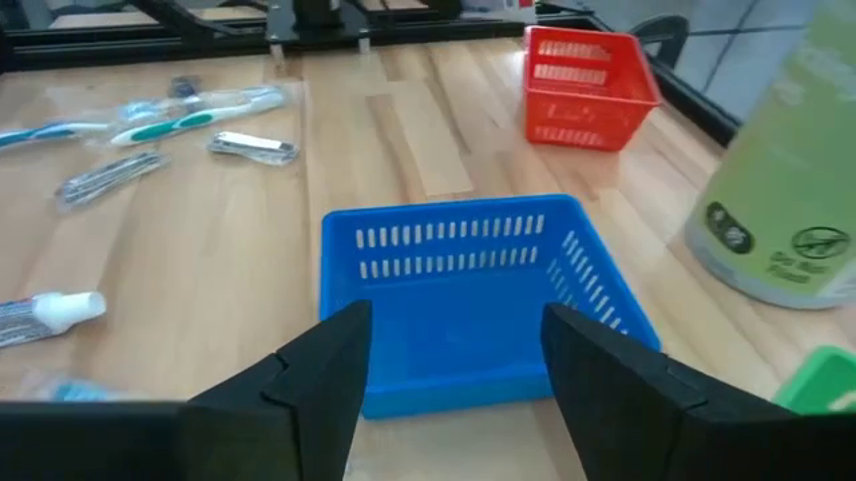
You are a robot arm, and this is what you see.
[request] Which way is the white tube from the gripper, left or right?
[reply] left
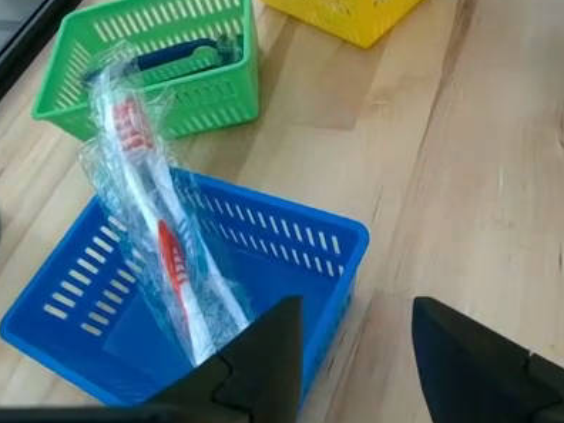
[request] Which way is the blue basket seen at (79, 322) from the gripper, left or right?
[reply] left
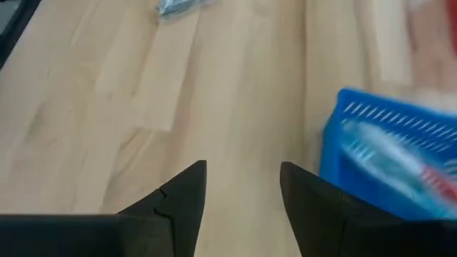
[request] Which way is the blue basket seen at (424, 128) from the gripper, left or right?
[reply] right
